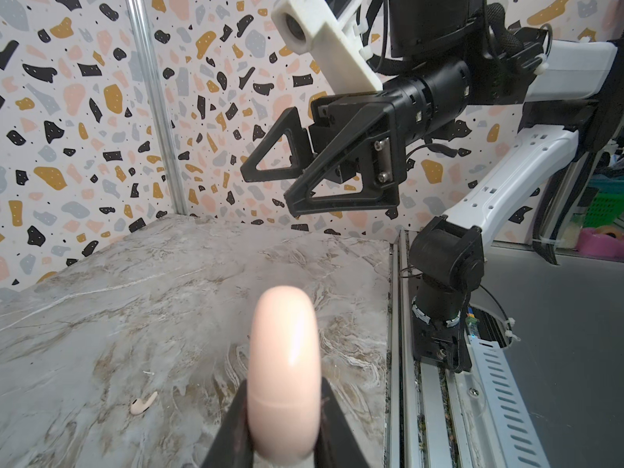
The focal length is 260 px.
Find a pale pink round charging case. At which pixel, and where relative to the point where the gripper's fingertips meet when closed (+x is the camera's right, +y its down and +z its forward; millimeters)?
[284, 355], offset (4, -26, -24)

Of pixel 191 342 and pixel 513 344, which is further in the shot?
pixel 513 344

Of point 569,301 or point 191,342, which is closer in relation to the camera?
point 191,342

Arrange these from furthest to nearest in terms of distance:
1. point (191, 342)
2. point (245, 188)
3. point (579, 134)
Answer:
1. point (245, 188)
2. point (579, 134)
3. point (191, 342)

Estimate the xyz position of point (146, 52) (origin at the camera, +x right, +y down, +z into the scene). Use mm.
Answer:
(-463, -471, 705)

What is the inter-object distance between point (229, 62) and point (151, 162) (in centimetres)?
36.6

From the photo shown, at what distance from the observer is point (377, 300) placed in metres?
0.49

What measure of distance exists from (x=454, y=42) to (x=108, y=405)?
503mm

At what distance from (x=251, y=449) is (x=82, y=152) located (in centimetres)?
78.5

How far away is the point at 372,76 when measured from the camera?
0.668ft

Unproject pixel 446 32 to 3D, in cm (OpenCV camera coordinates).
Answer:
(10.0, -14.3, 22.1)

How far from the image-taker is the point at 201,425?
0.28 metres

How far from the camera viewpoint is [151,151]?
2.559 feet

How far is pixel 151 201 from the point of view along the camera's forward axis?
797 millimetres

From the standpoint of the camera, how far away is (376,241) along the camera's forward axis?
0.69 metres

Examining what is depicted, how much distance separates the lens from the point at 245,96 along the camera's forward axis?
2.404 feet

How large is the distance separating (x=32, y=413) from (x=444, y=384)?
51.9cm

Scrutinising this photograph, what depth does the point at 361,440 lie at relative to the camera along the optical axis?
285mm
